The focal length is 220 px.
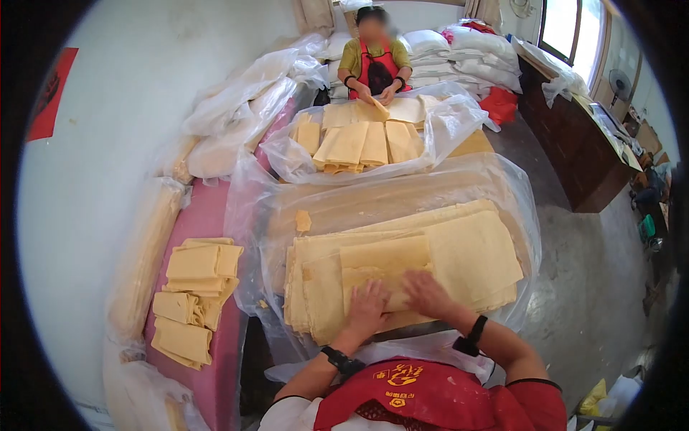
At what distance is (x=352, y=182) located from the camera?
804mm

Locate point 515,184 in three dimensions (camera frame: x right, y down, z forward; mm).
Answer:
(691, -143, 729)

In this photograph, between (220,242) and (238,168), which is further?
(238,168)

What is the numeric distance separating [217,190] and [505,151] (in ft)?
6.158

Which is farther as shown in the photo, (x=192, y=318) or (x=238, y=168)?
(x=238, y=168)

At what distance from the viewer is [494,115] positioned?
4.756ft

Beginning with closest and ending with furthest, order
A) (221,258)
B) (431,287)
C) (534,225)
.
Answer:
(431,287) < (221,258) < (534,225)

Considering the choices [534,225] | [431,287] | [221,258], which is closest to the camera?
[431,287]

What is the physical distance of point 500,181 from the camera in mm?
738

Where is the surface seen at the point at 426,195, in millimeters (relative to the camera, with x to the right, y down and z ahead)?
(271, -87, 768)

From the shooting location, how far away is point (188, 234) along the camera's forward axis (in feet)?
2.437

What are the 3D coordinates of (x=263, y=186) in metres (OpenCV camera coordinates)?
(-0.308, -0.113, 0.723)

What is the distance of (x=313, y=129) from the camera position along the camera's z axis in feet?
3.343

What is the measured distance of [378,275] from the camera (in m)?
0.590

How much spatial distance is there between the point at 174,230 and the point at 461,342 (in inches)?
44.76

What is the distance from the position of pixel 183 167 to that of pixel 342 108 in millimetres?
850

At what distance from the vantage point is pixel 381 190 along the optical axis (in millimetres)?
789

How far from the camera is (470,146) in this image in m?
0.816

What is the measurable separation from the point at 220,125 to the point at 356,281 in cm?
82.8

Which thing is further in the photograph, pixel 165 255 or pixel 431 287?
pixel 165 255

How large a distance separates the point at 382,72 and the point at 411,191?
0.866 metres

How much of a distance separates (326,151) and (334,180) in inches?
4.90

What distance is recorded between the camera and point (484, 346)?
0.356 m
